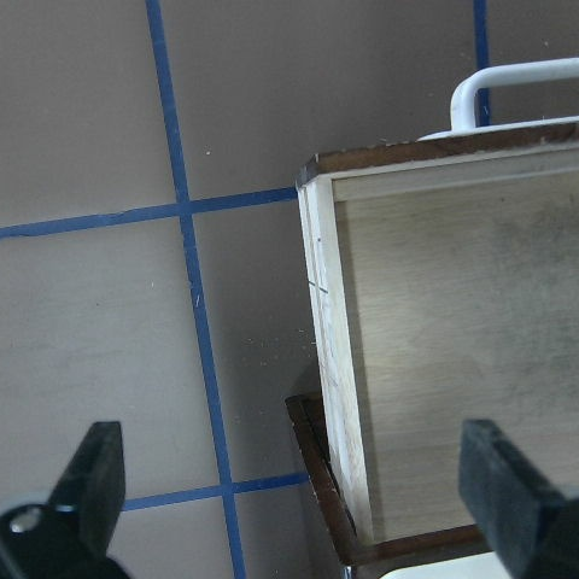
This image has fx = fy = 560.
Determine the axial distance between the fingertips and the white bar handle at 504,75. 15.7 cm
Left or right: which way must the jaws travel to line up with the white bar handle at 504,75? right
